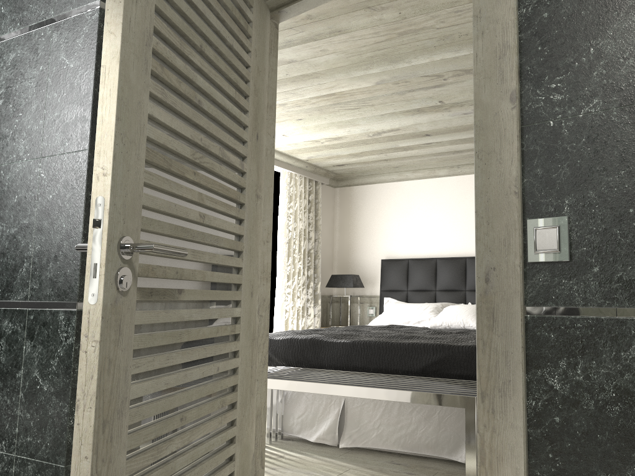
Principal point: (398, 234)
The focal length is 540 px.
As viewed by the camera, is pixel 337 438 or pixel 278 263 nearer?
pixel 337 438

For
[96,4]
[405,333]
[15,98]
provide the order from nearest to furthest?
[96,4] < [15,98] < [405,333]

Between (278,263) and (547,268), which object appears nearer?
(547,268)

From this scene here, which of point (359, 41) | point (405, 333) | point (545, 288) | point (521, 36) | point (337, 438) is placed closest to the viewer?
point (545, 288)

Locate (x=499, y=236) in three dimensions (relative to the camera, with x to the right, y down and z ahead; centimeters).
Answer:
(31, 1, 166)

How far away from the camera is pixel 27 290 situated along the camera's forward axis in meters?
2.03

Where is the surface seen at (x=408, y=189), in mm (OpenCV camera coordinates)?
(139, -604, 7326)

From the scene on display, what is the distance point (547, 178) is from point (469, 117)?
3.59 metres

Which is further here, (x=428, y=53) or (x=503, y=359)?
(x=428, y=53)

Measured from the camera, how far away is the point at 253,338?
7.58ft

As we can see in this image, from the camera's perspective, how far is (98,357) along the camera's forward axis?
1.31 metres

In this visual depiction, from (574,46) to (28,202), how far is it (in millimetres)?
2054

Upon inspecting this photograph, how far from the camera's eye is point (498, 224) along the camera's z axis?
5.46 ft

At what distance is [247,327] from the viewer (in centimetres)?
224

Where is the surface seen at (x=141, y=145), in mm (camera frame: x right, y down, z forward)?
(-711, -245, 1496)

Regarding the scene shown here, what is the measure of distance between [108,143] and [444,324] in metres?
4.72

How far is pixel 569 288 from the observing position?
5.03 feet

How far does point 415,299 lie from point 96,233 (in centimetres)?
572

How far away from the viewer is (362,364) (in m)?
4.06

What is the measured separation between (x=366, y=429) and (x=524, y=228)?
9.15ft

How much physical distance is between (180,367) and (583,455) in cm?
124

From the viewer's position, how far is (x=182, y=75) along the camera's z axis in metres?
1.75

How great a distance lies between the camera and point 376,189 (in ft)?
24.8
